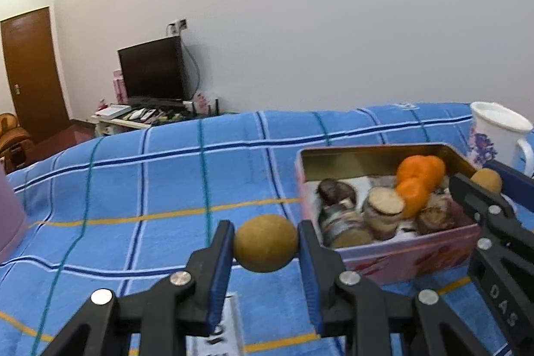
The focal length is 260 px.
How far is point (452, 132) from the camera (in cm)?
33.6
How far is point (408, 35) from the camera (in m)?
0.96
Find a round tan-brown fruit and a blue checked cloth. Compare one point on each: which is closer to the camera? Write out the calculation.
Round tan-brown fruit: at (266, 241), depth ≈ 10.4 cm
Blue checked cloth: at (120, 210), depth ≈ 27.0 cm
Compare the depths: 10.4 < 27.0
Closer: round tan-brown fruit
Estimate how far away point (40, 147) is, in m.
2.83
